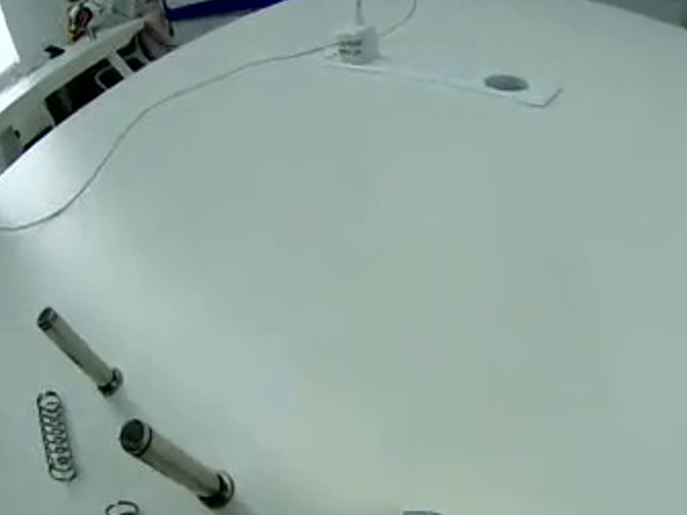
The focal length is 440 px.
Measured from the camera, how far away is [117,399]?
19.6cm

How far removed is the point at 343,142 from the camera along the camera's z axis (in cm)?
32.0

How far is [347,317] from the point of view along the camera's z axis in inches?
7.96

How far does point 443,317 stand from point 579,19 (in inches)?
24.73

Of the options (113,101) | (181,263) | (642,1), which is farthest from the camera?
(642,1)

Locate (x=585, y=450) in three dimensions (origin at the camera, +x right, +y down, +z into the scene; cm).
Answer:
(9.0, 7.2, 13.3)

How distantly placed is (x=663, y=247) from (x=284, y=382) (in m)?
0.214

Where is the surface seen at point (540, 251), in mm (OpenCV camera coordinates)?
(101, -5, 209)

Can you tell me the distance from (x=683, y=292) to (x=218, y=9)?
3.925 m

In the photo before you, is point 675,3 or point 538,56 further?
point 675,3

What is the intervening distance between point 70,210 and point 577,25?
2.249 feet

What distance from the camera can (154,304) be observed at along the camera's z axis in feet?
0.780

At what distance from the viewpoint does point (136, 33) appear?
193.1 cm

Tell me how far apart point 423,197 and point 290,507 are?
18.4 cm

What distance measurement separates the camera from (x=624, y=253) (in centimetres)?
19.7

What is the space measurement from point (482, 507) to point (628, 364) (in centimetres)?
9.0

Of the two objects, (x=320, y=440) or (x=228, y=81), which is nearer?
(x=320, y=440)

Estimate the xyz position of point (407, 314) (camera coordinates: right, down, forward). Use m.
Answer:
(0.029, 0.026, 0.196)

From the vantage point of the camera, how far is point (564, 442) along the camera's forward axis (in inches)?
5.43

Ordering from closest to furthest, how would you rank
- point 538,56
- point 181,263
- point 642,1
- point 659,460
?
1. point 659,460
2. point 181,263
3. point 538,56
4. point 642,1

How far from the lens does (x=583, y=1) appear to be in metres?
0.666

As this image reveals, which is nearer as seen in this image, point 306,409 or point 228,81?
point 306,409

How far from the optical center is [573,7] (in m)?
0.613
